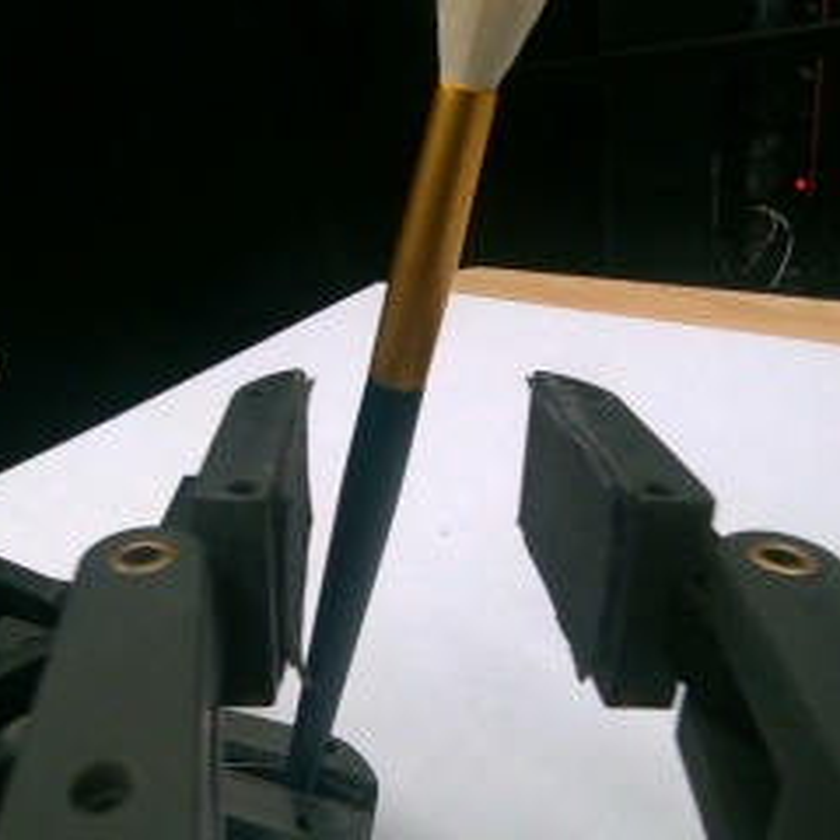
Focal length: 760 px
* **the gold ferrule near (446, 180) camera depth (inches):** 3
